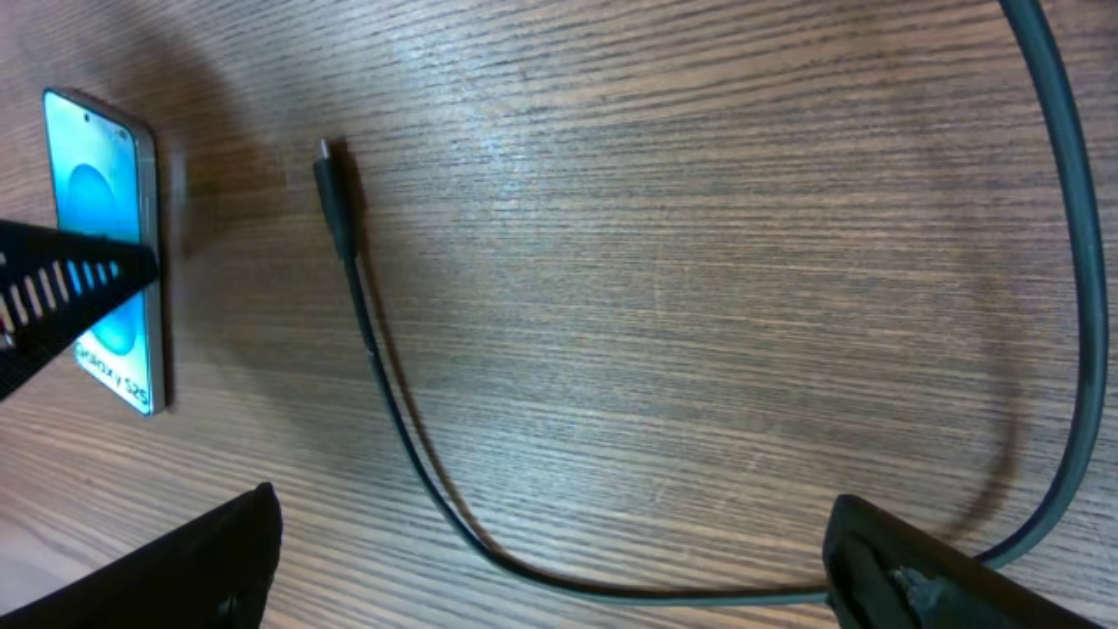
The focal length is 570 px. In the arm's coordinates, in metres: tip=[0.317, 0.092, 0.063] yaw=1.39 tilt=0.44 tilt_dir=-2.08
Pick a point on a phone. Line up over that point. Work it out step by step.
Phone: pixel (93, 172)
Going straight down, the gripper lands at: (665, 365)
Error right in the picture ≈ -0.255 m
Error up in the picture ≈ 0.048 m
Picture right, in the arm's axes = (cos(yaw), sin(yaw)) = (cos(1.39), sin(1.39)) = (0.180, 0.984)
Picture up, in the arm's axes = (-sin(yaw), cos(yaw)) = (-0.984, 0.180)
Move = error right × picture right + error up × picture up = -0.255 × (0.180, 0.984) + 0.048 × (-0.984, 0.180) = (-0.093, -0.242) m
Goal = tip + move = (0.317, 0.092) + (-0.093, -0.242) = (0.224, -0.150) m
Length of the move = √((-0.093)² + (-0.242)²) = 0.259 m
Lined up already (within 0.02 m)? 0.259 ≥ 0.02, so no
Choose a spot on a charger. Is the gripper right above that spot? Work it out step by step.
Charger: pixel (376, 369)
Going straight down, the gripper lands at: (665, 365)
Error right in the picture ≈ -0.106 m
Error up in the picture ≈ -0.019 m
Picture right, in the arm's axes = (cos(yaw), sin(yaw)) = (cos(1.39), sin(1.39)) = (0.180, 0.984)
Picture up, in the arm's axes = (-sin(yaw), cos(yaw)) = (-0.984, 0.180)
Move = error right × picture right + error up × picture up = -0.106 × (0.180, 0.984) + (-0.019) × (-0.984, 0.180) = (0.000, -0.108) m
Goal = tip + move = (0.317, 0.092) + (0.000, -0.108) = (0.317, -0.016) m
Length of the move = √(0.000² + (-0.108)²) = 0.108 m
Lined up (within 0.02 m)? 0.108 ≥ 0.02, so no
